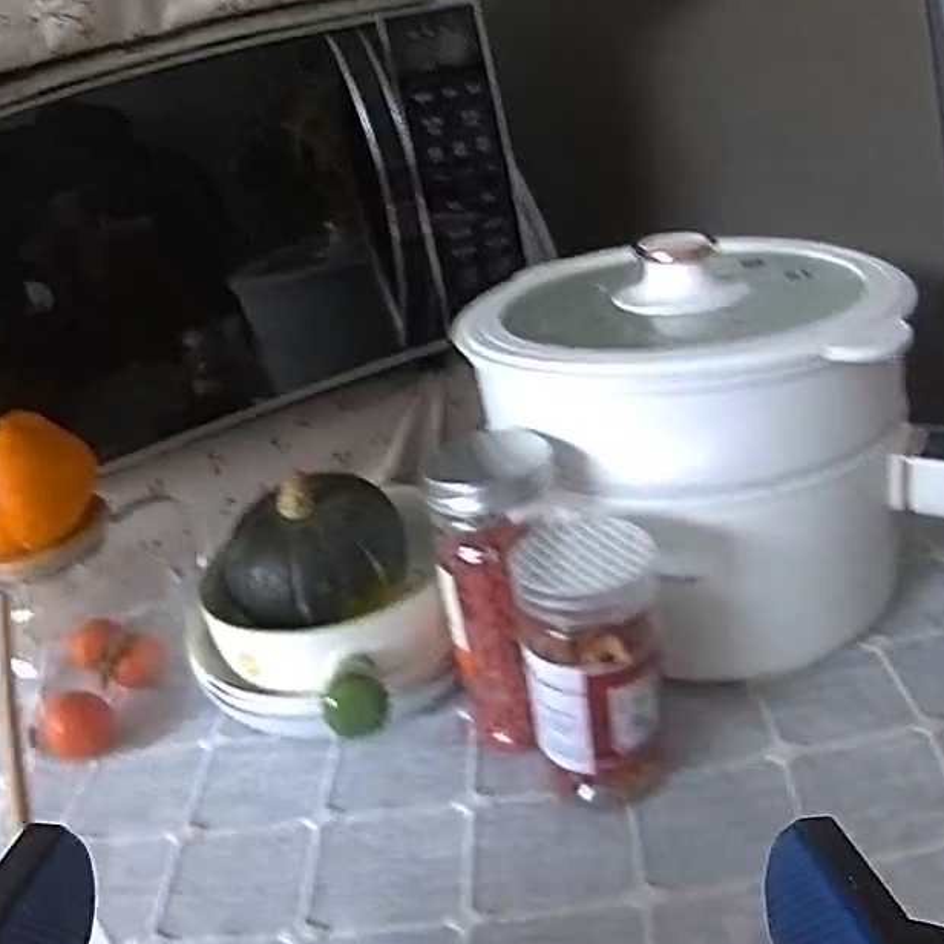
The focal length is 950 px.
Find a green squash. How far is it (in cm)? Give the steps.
Location: (321, 552)
Endpoints: (222, 555), (408, 546)
Size in the image = √((408 - 222)² + (555 - 546)²) = 186 px
True size ≈ 9.9 cm
Distance from the camera = focal length · true size / size in the image = 950 · 9.9 / 186 = 50.6 cm
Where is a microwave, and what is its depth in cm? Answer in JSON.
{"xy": [167, 241], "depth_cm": 54.7}
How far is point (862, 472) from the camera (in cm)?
40.0
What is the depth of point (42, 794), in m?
0.487
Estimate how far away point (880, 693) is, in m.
0.424
